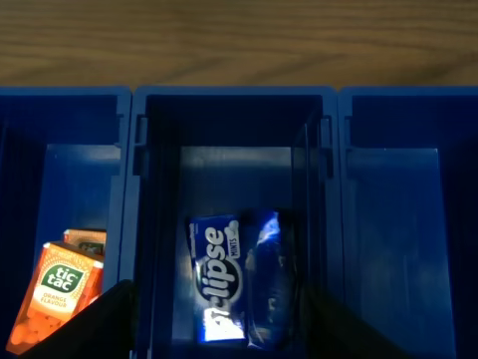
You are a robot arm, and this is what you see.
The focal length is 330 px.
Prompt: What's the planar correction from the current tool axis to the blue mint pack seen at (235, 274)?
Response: right by 0.6 centimeters; down by 6.6 centimeters

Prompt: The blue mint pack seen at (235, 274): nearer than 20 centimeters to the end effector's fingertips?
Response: yes

